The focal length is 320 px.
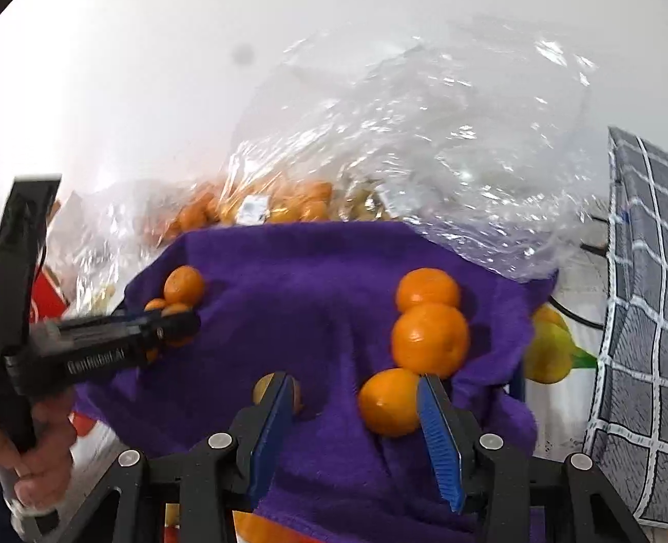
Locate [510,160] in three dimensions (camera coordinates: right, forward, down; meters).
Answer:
(0.128, 0.198, -0.086)

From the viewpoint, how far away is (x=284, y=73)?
1.020 ft

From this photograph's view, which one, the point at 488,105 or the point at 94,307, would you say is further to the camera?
the point at 94,307

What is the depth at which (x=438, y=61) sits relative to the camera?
0.283 metres

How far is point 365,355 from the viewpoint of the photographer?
18.5 cm

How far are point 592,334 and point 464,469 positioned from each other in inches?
6.74

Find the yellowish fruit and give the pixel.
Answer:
[263,386]

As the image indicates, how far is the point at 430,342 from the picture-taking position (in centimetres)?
14.6

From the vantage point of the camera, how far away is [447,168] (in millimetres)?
239

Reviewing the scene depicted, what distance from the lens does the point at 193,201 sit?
420 millimetres

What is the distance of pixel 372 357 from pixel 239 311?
12.4 centimetres

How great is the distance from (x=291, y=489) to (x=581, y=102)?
0.886 feet

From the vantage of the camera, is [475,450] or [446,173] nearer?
[475,450]

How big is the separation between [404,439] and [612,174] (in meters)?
0.277

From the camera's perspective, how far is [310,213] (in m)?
0.329

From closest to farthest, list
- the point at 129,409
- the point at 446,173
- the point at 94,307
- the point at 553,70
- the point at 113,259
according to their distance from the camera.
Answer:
the point at 553,70, the point at 129,409, the point at 446,173, the point at 94,307, the point at 113,259

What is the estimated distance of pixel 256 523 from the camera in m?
0.121

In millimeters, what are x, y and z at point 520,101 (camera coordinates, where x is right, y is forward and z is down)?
(119, 160, -116)
